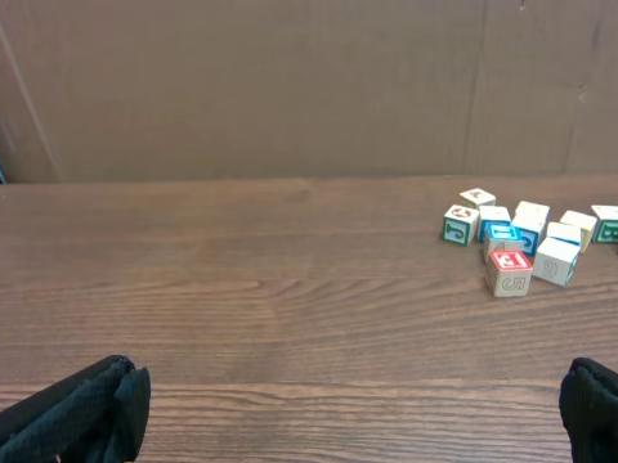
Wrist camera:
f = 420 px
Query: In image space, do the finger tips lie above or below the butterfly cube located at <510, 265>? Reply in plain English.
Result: The finger tips appear below the butterfly cube located at <510, 265> in the image.
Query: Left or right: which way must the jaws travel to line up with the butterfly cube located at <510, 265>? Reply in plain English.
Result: I'm going with right.
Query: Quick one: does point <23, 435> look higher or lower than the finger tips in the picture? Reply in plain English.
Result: In the picture, point <23, 435> appears lower than the finger tips.
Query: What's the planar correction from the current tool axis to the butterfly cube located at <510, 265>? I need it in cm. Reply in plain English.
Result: It's 14.5 centimeters to the right and 11.0 centimeters down.
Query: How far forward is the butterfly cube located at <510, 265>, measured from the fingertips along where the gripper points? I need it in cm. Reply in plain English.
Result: About 23.7 centimeters along the axis.
